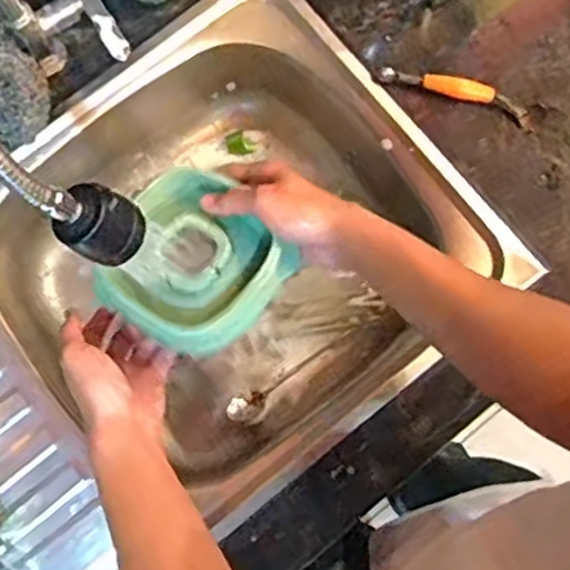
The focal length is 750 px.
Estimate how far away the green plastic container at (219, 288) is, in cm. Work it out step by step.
Endpoints: (235, 182), (124, 318)
Physical span ≈ 13.7 cm
Span in pixels = √((235 - 124)² + (318 - 182)²) = 176 px
Distance = focal length × physical span / span in pixels = 750 × 13.7 / 176 = 58.4 cm
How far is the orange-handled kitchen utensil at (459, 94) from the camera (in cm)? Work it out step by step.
Endpoints: (374, 72), (534, 127)
Physical span ≈ 15.6 cm
Span in pixels = √((534 - 374)² + (127 - 72)²) = 169 px
Distance = focal length × physical span / span in pixels = 750 × 15.6 / 169 = 69.2 cm
